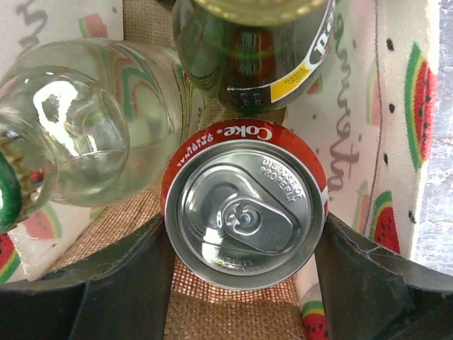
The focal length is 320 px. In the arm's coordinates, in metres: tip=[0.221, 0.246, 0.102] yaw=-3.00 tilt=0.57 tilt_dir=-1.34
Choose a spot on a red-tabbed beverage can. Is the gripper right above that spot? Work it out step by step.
Red-tabbed beverage can: at (243, 200)
Going straight down, the gripper lands at: (245, 218)
Gap right in the image ≈ 0.001 m
Gap up in the image ≈ 0.021 m
Image right, in the arm's axes = (cos(yaw), sin(yaw)) = (cos(-3.00), sin(-3.00)) = (-0.990, -0.141)
Image up, in the arm's axes = (-sin(yaw), cos(yaw)) = (0.141, -0.990)
Move = gap right × image right + gap up × image up = 0.001 × (-0.990, -0.141) + 0.021 × (0.141, -0.990) = (0.002, -0.021) m
Goal = tip + move = (0.221, 0.246) + (0.002, -0.021) = (0.223, 0.225) m
Length of the move = √(0.002² + (-0.021)²) = 0.021 m
Lined up (within 0.02 m)? 0.021 ≥ 0.02, so no
